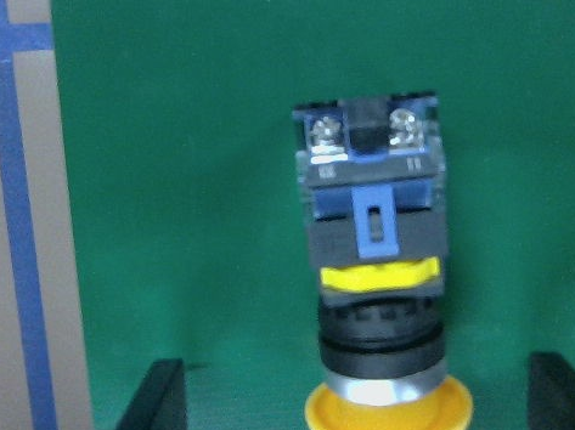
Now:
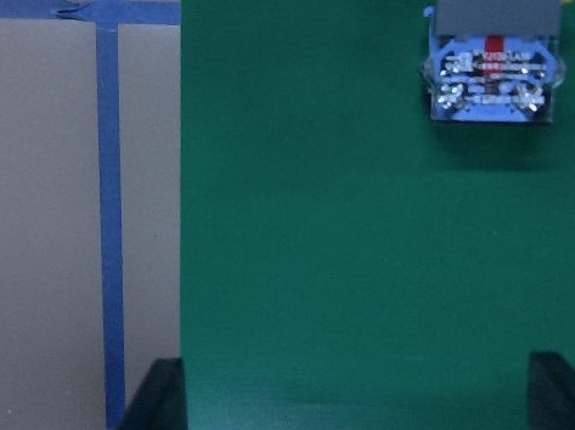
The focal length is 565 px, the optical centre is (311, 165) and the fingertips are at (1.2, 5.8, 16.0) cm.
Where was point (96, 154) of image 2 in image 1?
[2, 210]
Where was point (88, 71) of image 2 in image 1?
out of view
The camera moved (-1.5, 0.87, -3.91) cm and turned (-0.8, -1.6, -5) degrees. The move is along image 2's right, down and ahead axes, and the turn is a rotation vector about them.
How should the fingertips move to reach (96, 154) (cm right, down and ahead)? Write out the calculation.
In image 1: (2, 210)
Lens distortion: small
Corrected for the turn = (2, 210) rotated by (0.8, 1.6, 5) degrees = (20, 175)
Disparity in x = 20 - 96 = -76 px
Pixels from centre = 20 - 311 = -291 px
Depth = (focal length · move right - pixels from centre · move ahead) / disparity = (565 · (-1.5) - (-291) · (-3.91)) / (-76) = (-847.5 - 1137.81) / (-76) = -1985.31 / (-76) = 26.1 cm
Right of the camera = (x - centre x) · depth / focal length = (96 - 311) · 26.1 / 565 = -9.9 cm
Down from the camera = (y - centre y) · depth / focal length = (154 - 165) · 26.1 / 565 = -0.5 cm
Offset = (right, down, depth) - fingertips = (-9.9, -0.5, 26.1) - (1.2, 5.8, 16.0) = (-11.1, -6.3, 10.1) cm
Would the fingertips close on that exact spot? no
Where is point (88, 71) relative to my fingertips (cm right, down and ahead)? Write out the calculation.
In image 1: out of view, so can't triangulate
Estimated depth ≈ 25.5 cm
Right of the camera = (x - centre x) · depth / focal length = (88 - 311) · 25.5 / 565 = -10.1 cm
Down from the camera = (y - centre y) · depth / focal length = (71 - 165) · 25.5 / 565 = -4.2 cm
Offset = (right, down, depth) - fingertips = (-10.1, -4.2, 25.5) - (1.2, 5.8, 16.0) = (-11.3, -10.0, 9.5) cm
Would the fingertips close on that exact spot? no
